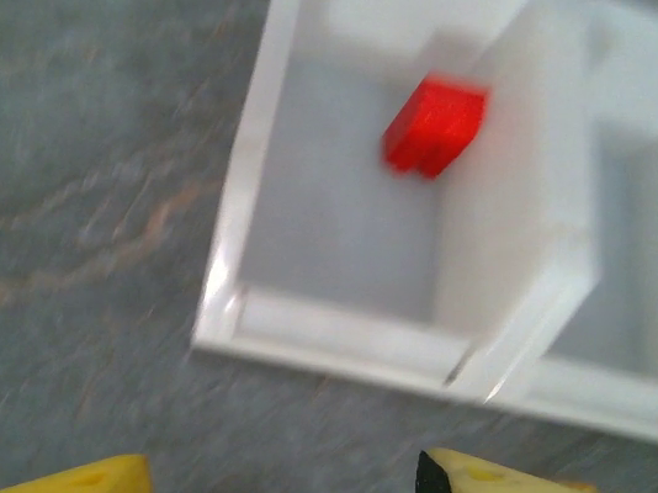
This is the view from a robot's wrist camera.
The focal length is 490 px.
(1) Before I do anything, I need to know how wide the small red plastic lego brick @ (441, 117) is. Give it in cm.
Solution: The small red plastic lego brick @ (441, 117): about 3.5 centimetres.
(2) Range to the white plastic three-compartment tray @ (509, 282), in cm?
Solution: 18.0 centimetres from the camera.
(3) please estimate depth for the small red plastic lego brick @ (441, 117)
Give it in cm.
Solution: Somewhere near 22.0 centimetres.
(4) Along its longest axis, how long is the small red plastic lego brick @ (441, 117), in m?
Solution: Probably 0.049 metres.
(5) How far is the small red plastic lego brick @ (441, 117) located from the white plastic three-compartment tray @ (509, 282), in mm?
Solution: ~87 millimetres
